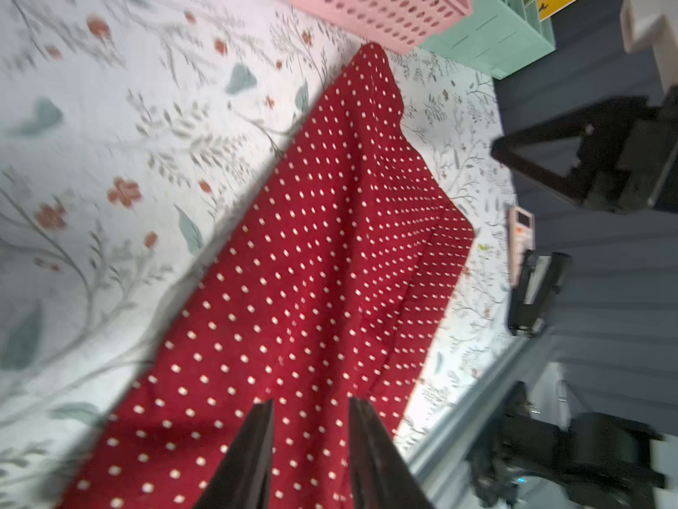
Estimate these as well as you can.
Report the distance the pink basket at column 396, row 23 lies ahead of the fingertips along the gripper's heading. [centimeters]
31.0
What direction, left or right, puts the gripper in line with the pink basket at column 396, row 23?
right
